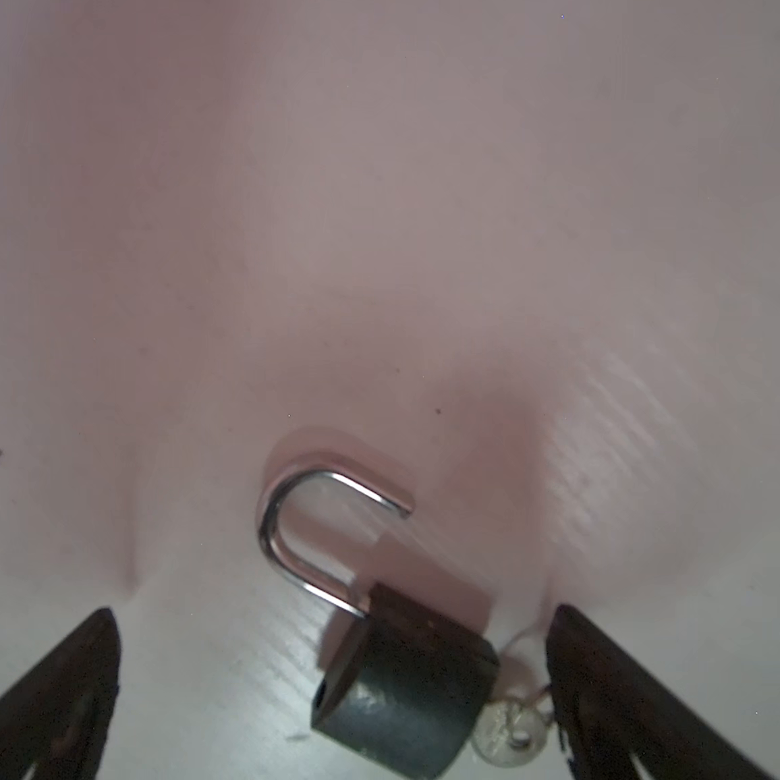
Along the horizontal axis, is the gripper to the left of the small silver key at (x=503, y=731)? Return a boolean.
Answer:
true
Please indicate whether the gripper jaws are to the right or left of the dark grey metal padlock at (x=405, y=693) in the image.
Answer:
left
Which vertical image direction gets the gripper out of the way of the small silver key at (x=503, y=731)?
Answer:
up
